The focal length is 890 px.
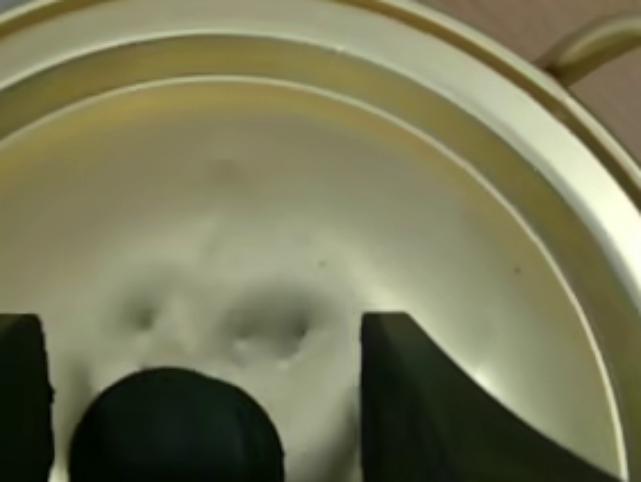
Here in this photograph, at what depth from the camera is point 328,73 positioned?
149mm

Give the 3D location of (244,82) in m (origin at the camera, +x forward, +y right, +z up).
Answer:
(0.152, -0.013, 0.028)

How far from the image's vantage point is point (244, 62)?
0.150 meters

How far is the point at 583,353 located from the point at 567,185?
1.07 inches

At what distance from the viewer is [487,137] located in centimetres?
14.5

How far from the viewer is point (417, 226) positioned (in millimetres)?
149

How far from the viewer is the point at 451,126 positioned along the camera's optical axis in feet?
0.482

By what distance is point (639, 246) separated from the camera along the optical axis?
5.57 inches

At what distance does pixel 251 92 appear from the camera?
0.153 metres

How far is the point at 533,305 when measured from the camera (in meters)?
0.147

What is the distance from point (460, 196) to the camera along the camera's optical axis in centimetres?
14.9

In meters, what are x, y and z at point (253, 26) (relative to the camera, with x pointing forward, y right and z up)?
(0.147, -0.011, 0.036)

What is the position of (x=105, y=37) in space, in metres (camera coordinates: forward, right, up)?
(0.149, -0.037, 0.035)

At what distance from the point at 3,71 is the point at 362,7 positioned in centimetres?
6.3
